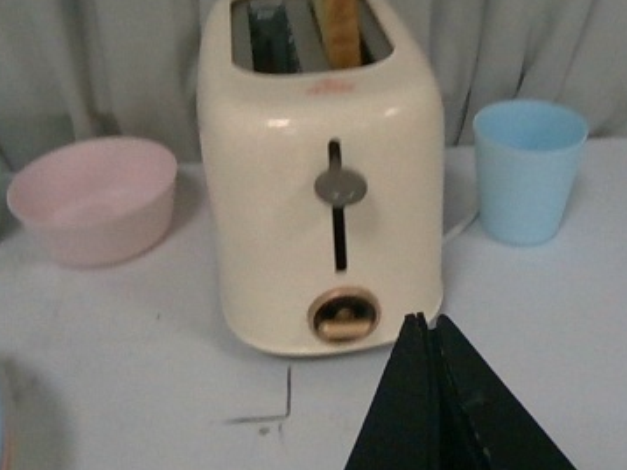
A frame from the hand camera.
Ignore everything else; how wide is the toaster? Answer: Maybe 4.8 inches.
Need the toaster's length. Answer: Roughly 7.0 inches.
